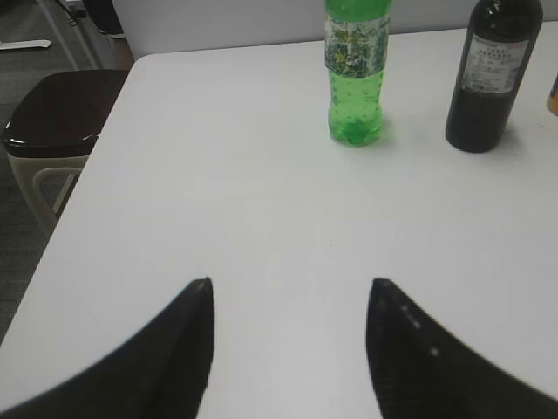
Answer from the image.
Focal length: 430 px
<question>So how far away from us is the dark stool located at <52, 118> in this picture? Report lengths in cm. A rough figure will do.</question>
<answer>76 cm</answer>
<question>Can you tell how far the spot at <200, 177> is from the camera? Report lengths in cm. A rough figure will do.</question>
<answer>44 cm</answer>
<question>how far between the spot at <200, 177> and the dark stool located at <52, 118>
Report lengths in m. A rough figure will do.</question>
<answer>0.47 m</answer>
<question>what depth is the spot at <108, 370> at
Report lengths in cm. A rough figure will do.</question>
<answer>7 cm</answer>
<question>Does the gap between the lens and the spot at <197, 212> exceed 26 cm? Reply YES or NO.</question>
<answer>YES</answer>
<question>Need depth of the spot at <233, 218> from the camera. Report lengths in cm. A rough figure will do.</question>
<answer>40 cm</answer>
